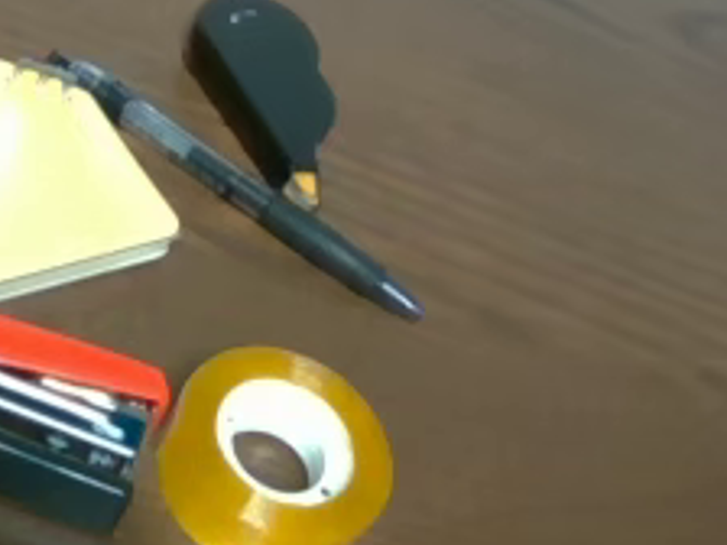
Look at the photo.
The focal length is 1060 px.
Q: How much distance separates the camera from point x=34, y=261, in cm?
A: About 27.0 cm
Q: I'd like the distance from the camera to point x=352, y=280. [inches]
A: About 13.0 in
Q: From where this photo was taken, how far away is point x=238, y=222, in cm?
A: About 33.0 cm
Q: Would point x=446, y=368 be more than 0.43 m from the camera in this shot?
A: Nope
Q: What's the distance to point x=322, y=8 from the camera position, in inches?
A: About 17.3 in
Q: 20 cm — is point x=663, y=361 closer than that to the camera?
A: Nope
